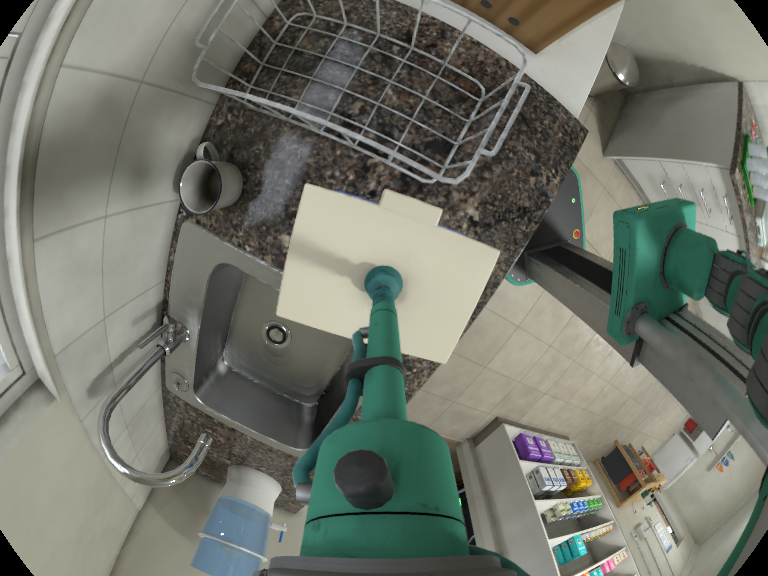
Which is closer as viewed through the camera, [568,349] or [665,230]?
[665,230]

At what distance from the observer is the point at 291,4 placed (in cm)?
27.5

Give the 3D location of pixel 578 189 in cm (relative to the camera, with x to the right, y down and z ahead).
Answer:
(90.6, -45.9, 99.1)

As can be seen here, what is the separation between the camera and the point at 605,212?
4.157 feet

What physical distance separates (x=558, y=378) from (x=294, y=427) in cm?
193.6

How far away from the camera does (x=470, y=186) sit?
1.346 feet

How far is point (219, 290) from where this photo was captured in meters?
0.541

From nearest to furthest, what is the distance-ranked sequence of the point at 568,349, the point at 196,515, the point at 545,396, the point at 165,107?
1. the point at 165,107
2. the point at 196,515
3. the point at 568,349
4. the point at 545,396

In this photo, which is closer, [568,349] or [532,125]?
[532,125]

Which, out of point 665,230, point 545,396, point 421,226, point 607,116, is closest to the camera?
point 421,226

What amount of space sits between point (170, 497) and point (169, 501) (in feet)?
0.066

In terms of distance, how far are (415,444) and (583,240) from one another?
1.435 metres

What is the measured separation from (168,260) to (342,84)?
1.592 ft

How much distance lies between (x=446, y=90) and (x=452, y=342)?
38.2cm

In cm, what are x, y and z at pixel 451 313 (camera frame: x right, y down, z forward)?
(6.1, 2.3, 24.2)

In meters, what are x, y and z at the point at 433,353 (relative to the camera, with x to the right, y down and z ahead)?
(0.048, 0.064, 0.258)

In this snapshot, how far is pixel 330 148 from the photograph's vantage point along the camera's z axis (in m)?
0.388

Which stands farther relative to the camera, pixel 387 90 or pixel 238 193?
pixel 238 193

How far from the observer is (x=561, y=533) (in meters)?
1.208

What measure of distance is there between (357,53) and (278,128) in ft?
0.593

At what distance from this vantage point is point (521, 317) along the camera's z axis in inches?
60.26

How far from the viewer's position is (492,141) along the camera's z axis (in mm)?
380

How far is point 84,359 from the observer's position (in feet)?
0.820
